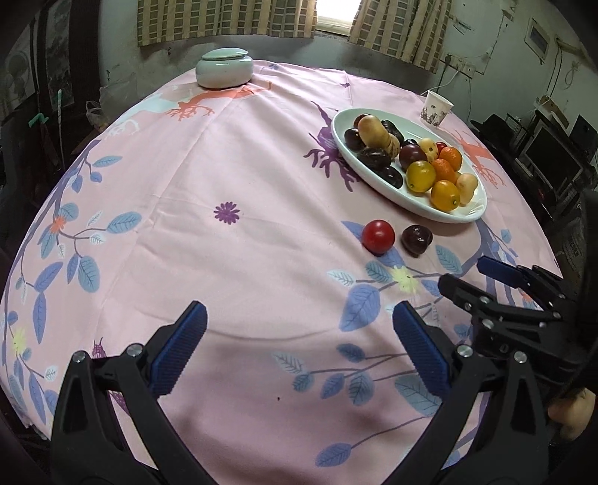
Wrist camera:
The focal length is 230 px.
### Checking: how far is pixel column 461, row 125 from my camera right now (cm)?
roughly 50 cm

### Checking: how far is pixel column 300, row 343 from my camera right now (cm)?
roughly 15 cm

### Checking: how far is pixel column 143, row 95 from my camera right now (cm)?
roughly 93 cm

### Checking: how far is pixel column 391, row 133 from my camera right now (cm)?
roughly 30 cm

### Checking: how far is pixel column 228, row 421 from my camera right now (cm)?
roughly 11 cm

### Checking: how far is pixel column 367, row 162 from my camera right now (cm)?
roughly 24 cm

